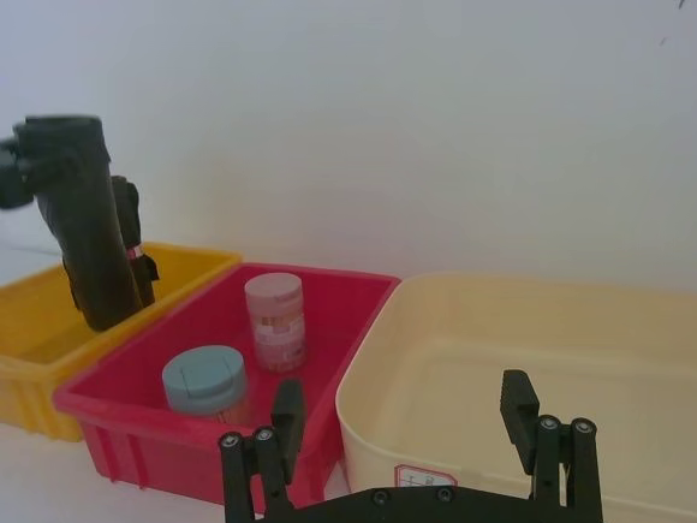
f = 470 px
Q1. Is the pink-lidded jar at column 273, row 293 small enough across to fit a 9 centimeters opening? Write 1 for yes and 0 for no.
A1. 1

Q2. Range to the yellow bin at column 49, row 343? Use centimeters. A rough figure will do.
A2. 47 centimeters

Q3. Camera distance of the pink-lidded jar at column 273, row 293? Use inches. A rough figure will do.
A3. 16 inches

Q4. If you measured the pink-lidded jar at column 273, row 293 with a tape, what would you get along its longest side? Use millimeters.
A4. 89 millimeters

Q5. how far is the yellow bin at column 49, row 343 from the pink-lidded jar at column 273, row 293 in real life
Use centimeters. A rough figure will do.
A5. 26 centimeters

